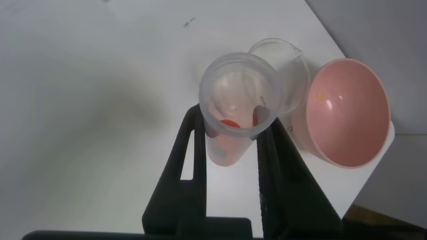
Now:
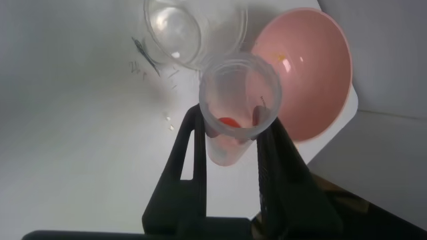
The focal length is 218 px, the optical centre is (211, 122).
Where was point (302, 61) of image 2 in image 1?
[341, 99]
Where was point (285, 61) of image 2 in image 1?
[327, 101]
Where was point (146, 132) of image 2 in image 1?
[222, 173]
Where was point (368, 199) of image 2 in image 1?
out of view
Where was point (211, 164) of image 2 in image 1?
hidden
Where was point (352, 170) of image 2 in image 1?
[400, 196]
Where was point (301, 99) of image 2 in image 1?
[346, 131]
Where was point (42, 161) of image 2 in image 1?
[143, 206]
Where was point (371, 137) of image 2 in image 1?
[415, 159]
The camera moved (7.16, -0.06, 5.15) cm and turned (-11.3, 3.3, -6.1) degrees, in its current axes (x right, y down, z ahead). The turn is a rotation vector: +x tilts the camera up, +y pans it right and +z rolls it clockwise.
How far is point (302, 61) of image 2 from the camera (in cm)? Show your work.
Match in image 1: (341, 99)
Lens distortion: small
Corrected for the turn = (341, 99) rotated by (11.3, -3.3, 6.1) degrees = (333, 69)
Shift in x = 333 - 302 = 31 px
Pixels from centre = 333 - 211 = 122 px
Depth = (focal length * move right - pixels from centre * move ahead) / shift = (218 * 7.16 - 122 * 5.15) / 31 = (1560.88 - 628.3) / 31 = 932.58 / 31 = 30.1 cm
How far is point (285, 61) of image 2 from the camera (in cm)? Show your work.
Match in image 1: (327, 101)
Lens distortion: small
Corrected for the turn = (327, 101) rotated by (11.3, -3.3, 6.1) degrees = (319, 70)
Shift in x = 319 - 285 = 34 px
Pixels from centre = 319 - 211 = 108 px
Depth = (focal length * move right - pixels from centre * move ahead) / shift = (218 * 7.16 - 108 * 5.15) / 34 = (1560.88 - 556.2) / 34 = 1004.68 / 34 = 29.5 cm
